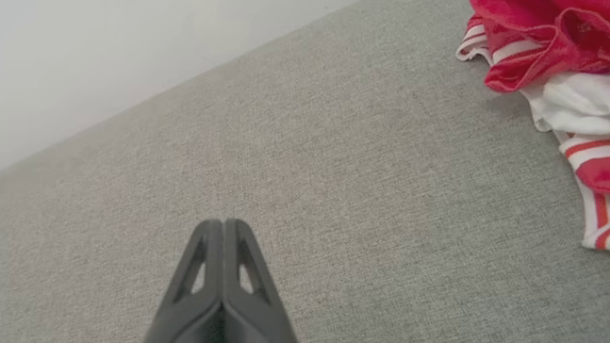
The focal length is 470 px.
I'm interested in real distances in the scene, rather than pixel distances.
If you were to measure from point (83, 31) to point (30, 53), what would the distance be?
0.300ft

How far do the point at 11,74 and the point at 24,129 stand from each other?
0.320 ft

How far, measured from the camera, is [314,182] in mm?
275

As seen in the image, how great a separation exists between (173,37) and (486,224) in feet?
1.76

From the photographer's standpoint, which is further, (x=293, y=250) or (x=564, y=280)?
(x=293, y=250)

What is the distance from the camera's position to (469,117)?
0.27 m

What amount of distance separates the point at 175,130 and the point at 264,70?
0.307 feet

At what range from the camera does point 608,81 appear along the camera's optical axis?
214 mm

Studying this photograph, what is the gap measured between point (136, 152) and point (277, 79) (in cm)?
13.3

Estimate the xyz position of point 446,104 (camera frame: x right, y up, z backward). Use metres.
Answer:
(0.079, 0.039, -0.283)

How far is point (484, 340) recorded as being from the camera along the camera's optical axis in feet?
0.63

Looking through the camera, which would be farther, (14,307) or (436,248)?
(14,307)

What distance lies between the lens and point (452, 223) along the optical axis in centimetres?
22.8

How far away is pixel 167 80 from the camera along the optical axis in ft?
2.21

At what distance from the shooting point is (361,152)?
0.28 metres

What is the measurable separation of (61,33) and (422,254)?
1.973 feet

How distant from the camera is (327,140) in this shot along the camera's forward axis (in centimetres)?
29.6

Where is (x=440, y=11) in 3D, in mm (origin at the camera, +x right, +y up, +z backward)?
(100, 120, -364)

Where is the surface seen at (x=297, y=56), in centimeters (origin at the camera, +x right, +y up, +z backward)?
(-0.6, 9.9, -39.8)

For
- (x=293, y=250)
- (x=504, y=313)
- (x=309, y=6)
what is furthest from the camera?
(x=309, y=6)

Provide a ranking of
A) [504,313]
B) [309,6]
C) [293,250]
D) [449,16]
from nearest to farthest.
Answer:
[504,313] → [293,250] → [449,16] → [309,6]

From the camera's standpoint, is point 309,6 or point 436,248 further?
point 309,6

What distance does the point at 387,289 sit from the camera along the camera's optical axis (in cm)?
21.7
